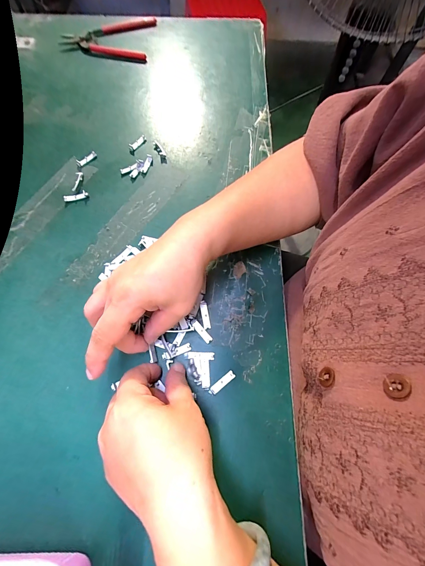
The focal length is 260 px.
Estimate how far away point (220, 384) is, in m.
0.242
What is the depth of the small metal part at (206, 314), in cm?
26.8
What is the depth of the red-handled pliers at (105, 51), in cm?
43.6
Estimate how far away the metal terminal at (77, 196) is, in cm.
32.2
